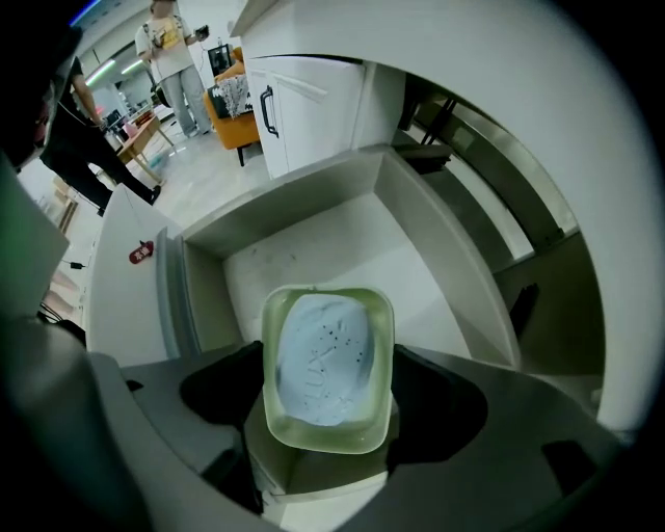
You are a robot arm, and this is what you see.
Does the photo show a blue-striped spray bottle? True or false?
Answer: False.
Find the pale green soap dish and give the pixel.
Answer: (328,367)
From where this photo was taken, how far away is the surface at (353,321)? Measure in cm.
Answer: ~7.9 cm.
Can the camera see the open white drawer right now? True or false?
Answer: True.
